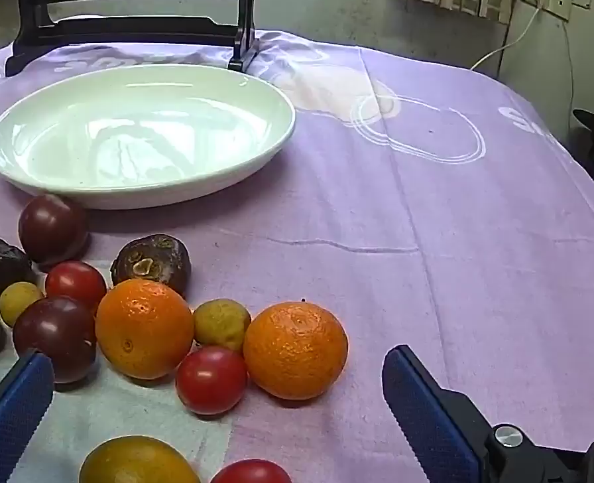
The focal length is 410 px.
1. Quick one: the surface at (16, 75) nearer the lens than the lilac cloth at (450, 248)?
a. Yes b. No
b
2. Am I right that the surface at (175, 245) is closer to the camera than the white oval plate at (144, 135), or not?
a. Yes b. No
a
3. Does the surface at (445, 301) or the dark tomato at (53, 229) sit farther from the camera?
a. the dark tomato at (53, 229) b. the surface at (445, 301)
b
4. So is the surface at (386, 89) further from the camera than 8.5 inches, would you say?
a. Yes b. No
a
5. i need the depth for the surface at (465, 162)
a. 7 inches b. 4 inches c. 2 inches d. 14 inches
d
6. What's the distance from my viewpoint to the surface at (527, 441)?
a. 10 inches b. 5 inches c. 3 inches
c
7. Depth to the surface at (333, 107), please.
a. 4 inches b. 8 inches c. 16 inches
c
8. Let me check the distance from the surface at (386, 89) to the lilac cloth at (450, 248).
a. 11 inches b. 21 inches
a
